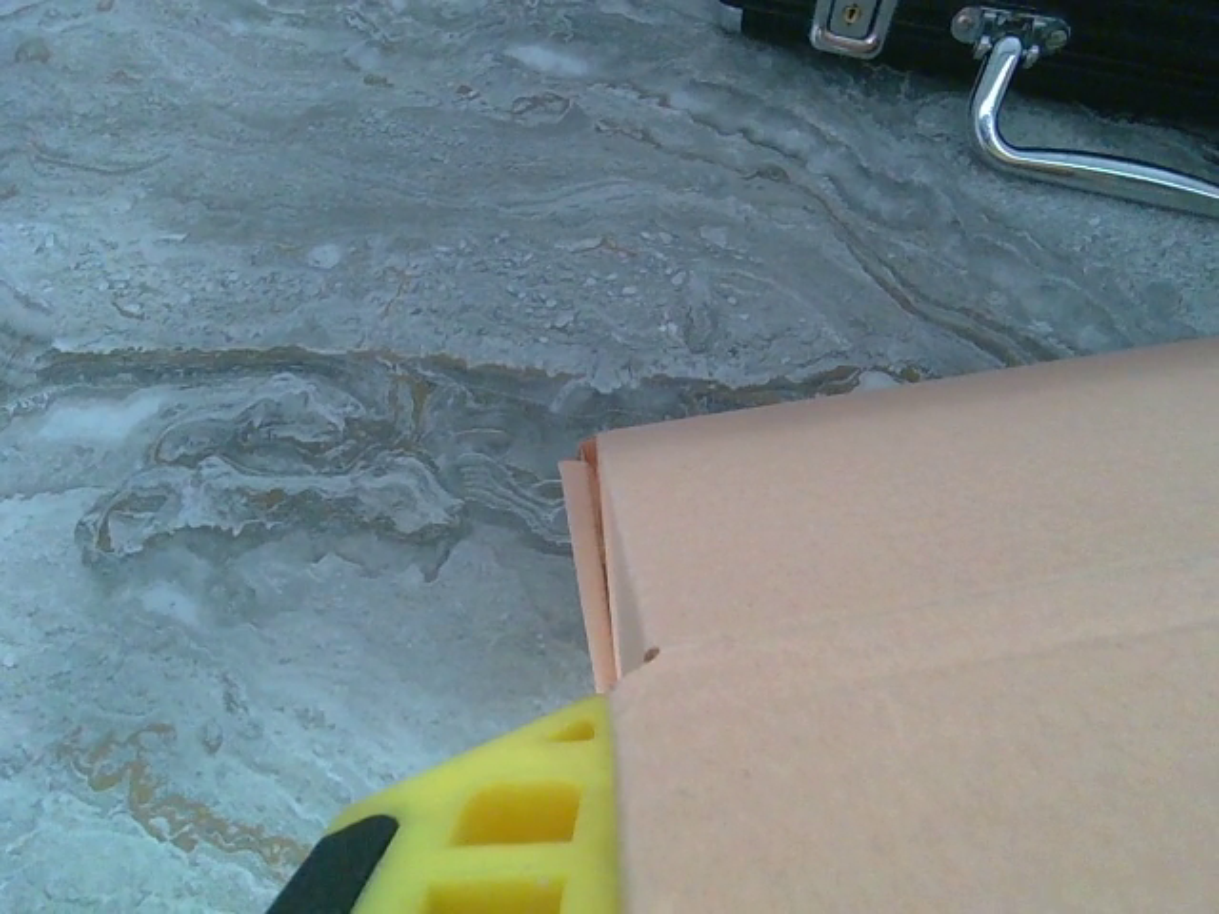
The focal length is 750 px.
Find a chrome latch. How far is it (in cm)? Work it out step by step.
Pixel: (848, 27)
Edge pixels: (812, 29), (888, 29)
Size in pixels = 888 - 812 = 76 px
Real size ≈ 2.5 cm
Depth = focal length · real size / size in pixels = 750 · 2.5 / 76 = 24.7 cm
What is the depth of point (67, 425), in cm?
21.6
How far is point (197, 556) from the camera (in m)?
0.198
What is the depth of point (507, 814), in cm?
7.2
